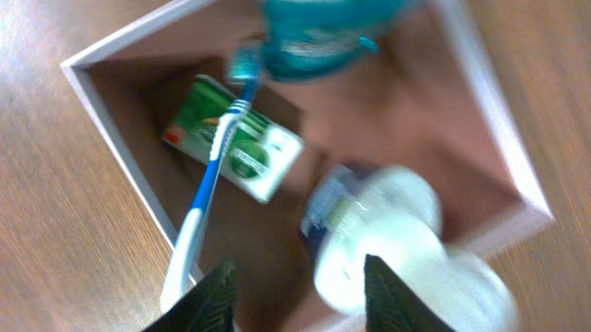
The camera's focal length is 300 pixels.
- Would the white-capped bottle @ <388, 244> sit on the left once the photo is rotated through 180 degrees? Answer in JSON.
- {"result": "yes"}
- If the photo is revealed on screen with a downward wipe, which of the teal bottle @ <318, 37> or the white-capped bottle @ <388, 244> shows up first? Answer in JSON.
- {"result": "the teal bottle"}
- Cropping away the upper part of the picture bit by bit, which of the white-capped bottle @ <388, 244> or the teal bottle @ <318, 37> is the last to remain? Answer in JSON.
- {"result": "the white-capped bottle"}
